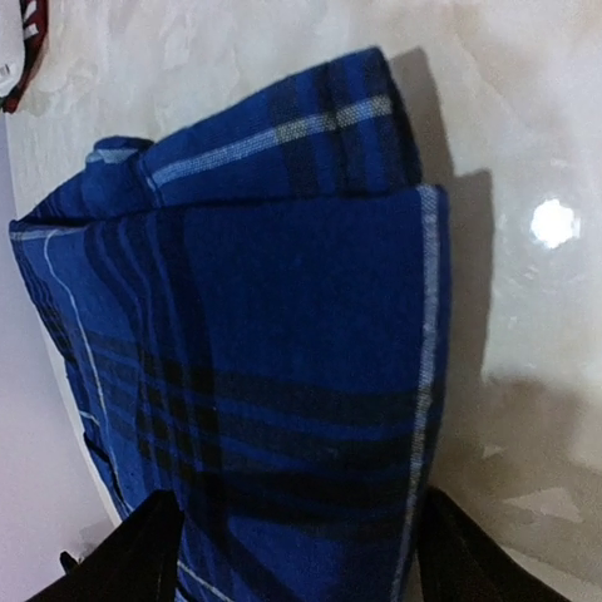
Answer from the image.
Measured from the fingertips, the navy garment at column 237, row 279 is 2.3 in away.
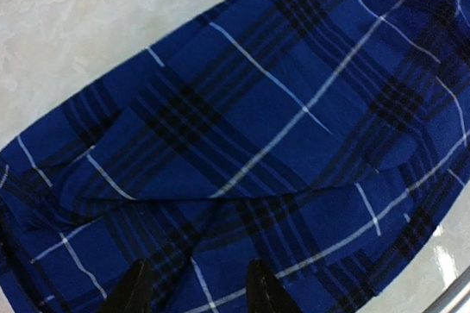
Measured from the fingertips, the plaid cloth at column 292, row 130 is 4.8 in away.
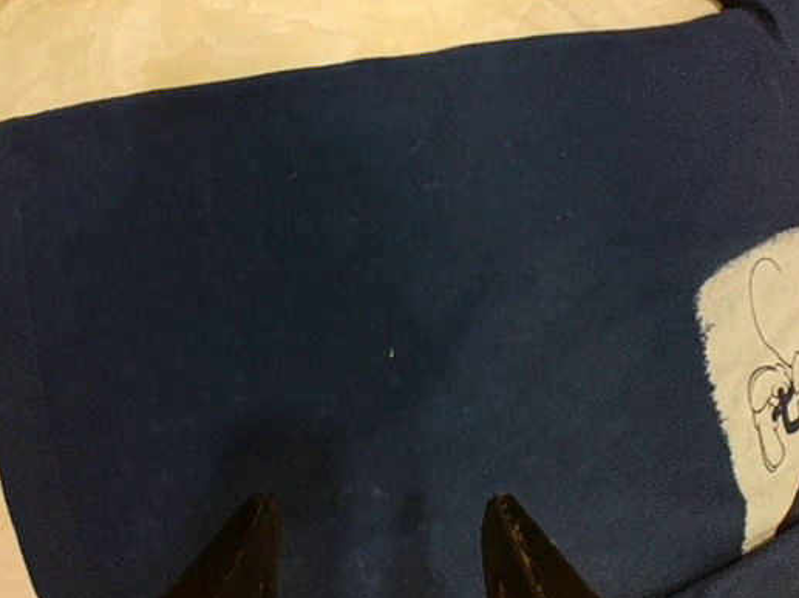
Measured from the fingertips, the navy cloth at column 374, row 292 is 3.4 in away.
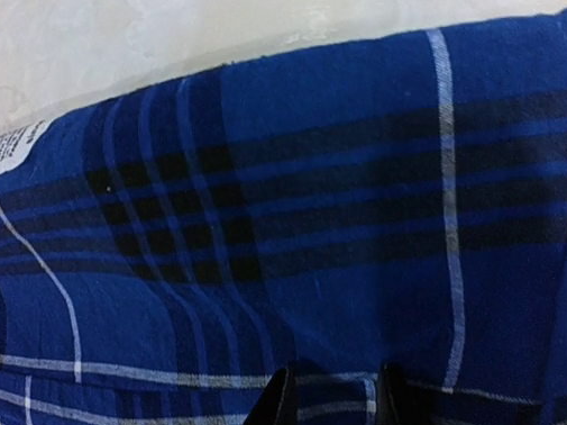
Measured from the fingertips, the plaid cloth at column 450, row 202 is 2.2 in away.
